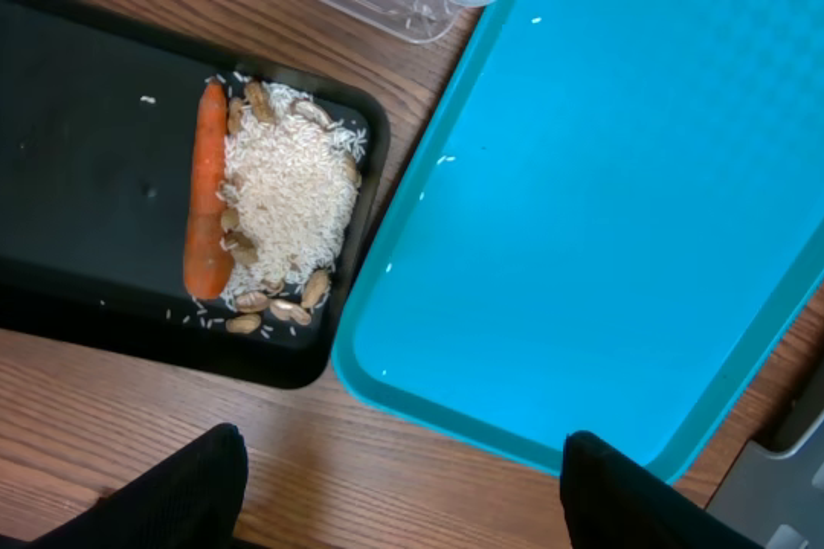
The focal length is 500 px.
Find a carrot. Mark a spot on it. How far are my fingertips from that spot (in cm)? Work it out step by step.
Where the fingertips would meet: at (400, 451), depth ~ 9.5 cm
Carrot: at (209, 261), depth ~ 29.4 cm
Ahead = object depth - fingertip depth = 29.4 - 9.5 = 19.9 cm
Right of the fingertips ~ -11.5 cm
Down from the fingertips ~ -4.2 cm
Distance = sqrt(ahead**2 + right**2 + down**2) = sqrt(19.9**2 + (-11.5)**2 + (-4.2)**2) = 23.4 cm
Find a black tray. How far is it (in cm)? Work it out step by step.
Pixel: (54, 197)
Edges: (98, 347), (165, 30)
Apparent size = sqrt((165 - 98)**2 + (347 - 30)**2) = 324 px
True size ~ 19.9 cm
Distance = focal length * true size / apparent size = 500 * 19.9 / 324 = 30.7 cm
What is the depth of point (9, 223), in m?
0.304
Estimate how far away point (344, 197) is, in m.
0.313
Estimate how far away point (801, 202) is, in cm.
34.8
